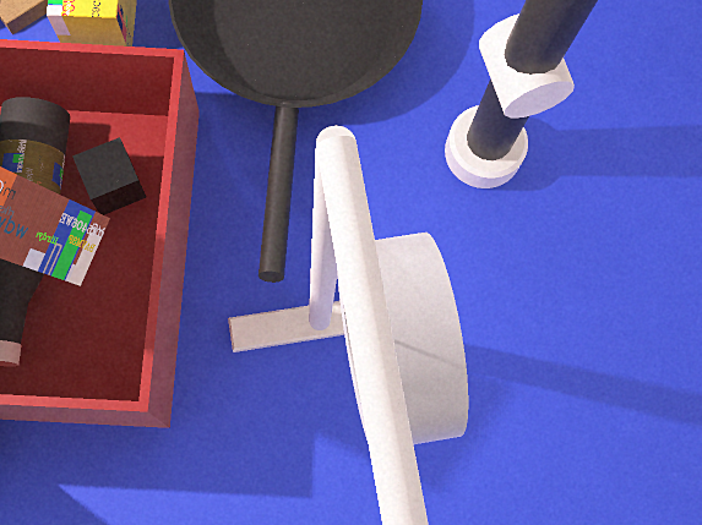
Given the spot at 521,119 and the spot at 477,89, the farther one from the lens is the spot at 477,89.
Between the spot at 317,280 and the pan at 294,18, the lens is nearest to the spot at 317,280.
The cube at 109,176 sits eighty centimetres from the camera.
The distance from the camera to the spot at 532,119 is eighty-nine centimetres.
The spot at 107,436 is at a depth of seventy-nine centimetres.
Measured from the camera, the spot at 322,392 is eighty-one centimetres away.
